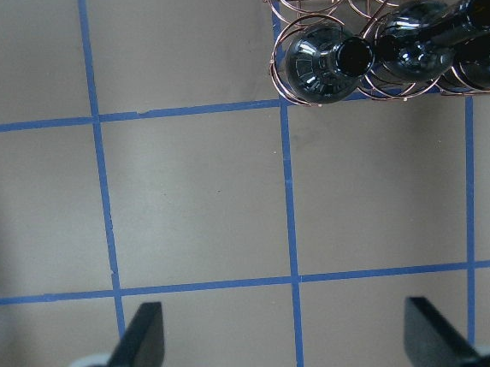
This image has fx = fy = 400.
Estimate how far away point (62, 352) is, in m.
0.554
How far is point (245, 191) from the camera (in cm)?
52.3
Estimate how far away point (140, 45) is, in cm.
50.1
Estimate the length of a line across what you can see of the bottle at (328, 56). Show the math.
Physical size ≈ 6.9 cm
Opposite edges: (302, 97), (346, 30)
Apparent size = √((346 − 302)² + (97 − 30)²) = 80 px
